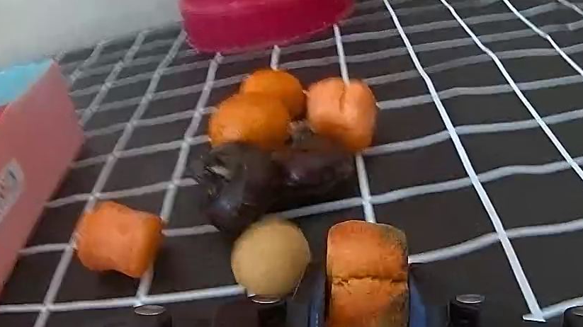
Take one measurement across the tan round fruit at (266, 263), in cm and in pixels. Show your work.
Physical span ≈ 2.8 cm
Edge pixels: (240, 285), (303, 233)
Span in the image = sqrt((303 - 240)^2 + (285 - 233)^2) = 82 px
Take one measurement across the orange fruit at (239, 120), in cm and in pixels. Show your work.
Physical span ≈ 3.8 cm
Edge pixels: (210, 119), (290, 123)
Span in the image = sqrt((290 - 210)^2 + (123 - 119)^2) = 80 px
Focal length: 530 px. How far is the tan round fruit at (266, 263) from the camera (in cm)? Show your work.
Depth = focal length * physical span / span in the image = 530 * 2.8 / 82 = 18.1 cm
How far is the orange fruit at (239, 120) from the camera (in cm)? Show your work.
Depth = focal length * physical span / span in the image = 530 * 3.8 / 80 = 25.2 cm
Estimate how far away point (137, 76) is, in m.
0.384
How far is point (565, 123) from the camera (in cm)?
24.7
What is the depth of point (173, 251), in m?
0.206
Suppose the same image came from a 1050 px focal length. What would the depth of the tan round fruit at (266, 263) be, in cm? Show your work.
Depth = focal length * physical span / span in the image = 1050 * 2.8 / 82 = 35.9 cm
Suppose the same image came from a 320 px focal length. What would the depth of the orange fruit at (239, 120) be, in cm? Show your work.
Depth = focal length * physical span / span in the image = 320 * 3.8 / 80 = 15.2 cm
